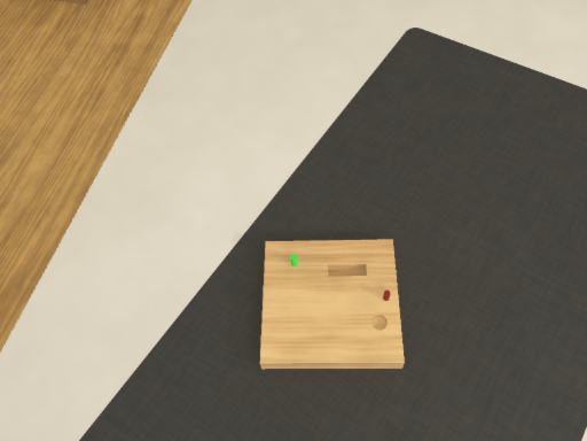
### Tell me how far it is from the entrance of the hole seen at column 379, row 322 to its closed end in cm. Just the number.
0.3

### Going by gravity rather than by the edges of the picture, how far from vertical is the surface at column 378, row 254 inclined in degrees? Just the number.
90

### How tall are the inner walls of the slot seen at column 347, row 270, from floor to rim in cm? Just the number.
0.8

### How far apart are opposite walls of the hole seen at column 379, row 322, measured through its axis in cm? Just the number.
1.0

